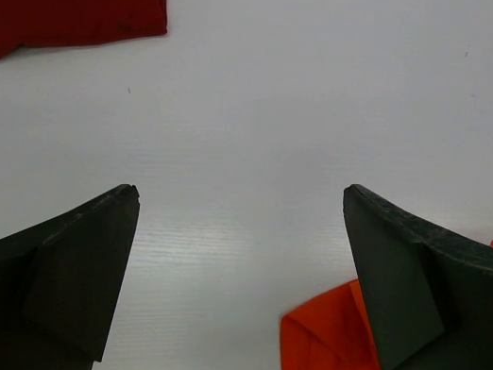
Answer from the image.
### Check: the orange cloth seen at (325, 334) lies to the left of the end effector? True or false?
false

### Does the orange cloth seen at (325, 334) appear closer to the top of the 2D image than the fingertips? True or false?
false

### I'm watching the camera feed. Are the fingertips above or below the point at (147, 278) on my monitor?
above

